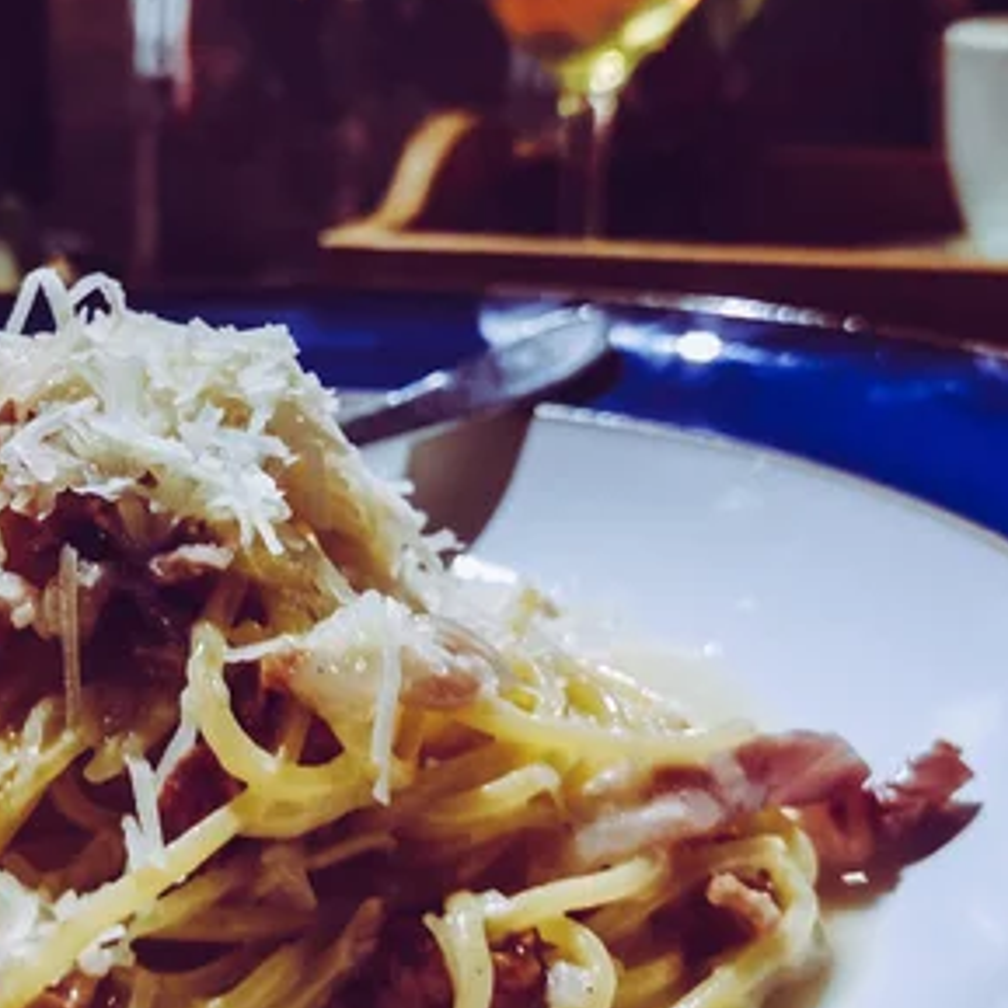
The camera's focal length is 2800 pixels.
Looking through the camera, the pasta twirl is about 30.4 cm away.
As the crow flies, the bacon piece at (800, 790) to the pasta twirl at (221, 779) is 6.4 cm.
For the bacon piece at (800, 790), the width is 1.6 cm.
The depth at the bacon piece at (800, 790) is 30.9 cm.
